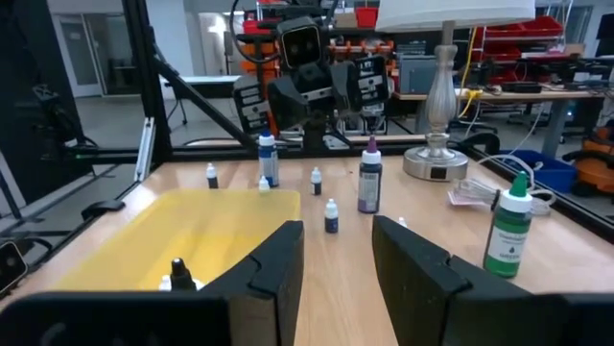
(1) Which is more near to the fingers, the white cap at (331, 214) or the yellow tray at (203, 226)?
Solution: Pretty sure it's the white cap.
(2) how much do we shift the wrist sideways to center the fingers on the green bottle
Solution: 7.8 inches to the right or so.
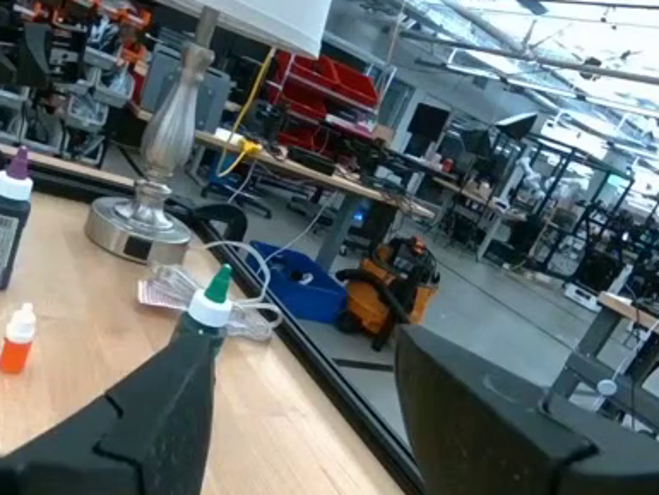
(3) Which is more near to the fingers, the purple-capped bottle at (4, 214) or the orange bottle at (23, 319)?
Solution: Pretty sure it's the orange bottle.
